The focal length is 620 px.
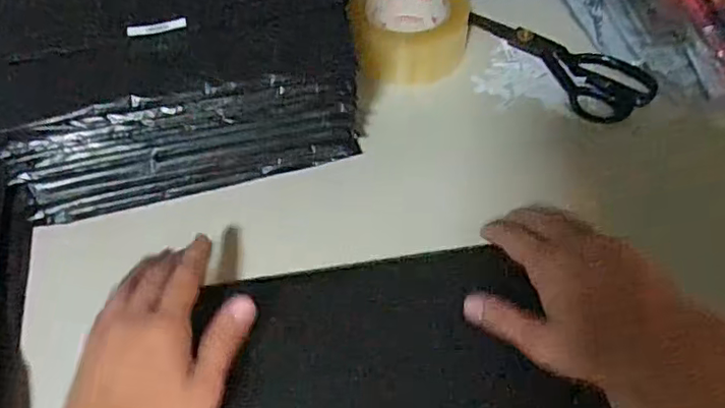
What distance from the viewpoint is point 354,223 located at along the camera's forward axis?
573mm

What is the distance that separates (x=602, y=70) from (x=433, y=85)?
0.523 ft

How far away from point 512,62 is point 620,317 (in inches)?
11.82

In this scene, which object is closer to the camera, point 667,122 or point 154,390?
point 154,390

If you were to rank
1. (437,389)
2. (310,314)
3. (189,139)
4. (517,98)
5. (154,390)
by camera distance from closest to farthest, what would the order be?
(154,390) < (437,389) < (310,314) < (189,139) < (517,98)

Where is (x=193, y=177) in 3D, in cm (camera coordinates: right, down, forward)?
(-14.3, -2.3, 52.4)

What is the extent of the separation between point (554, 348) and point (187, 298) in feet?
0.771

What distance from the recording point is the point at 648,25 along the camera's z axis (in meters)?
0.568

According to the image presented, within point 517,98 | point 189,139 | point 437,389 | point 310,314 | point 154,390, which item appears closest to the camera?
point 154,390

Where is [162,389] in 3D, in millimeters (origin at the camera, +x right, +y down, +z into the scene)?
(-117, 108, 363)

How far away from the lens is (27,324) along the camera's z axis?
468 millimetres

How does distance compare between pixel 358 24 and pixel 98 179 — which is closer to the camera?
pixel 98 179

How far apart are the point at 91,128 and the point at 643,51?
1.617 ft

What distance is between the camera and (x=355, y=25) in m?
0.586

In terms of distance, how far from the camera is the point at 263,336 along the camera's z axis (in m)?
0.429

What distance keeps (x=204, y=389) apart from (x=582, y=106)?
16.10 inches

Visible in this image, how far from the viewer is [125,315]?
39.3 cm

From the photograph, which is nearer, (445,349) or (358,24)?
(445,349)

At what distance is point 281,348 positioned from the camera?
1.392 feet

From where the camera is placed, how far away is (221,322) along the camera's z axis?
0.389 meters

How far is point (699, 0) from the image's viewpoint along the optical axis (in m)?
0.526

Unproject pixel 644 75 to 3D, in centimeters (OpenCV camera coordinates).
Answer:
(26.3, -12.0, 57.1)

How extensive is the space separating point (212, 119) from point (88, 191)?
0.395ft
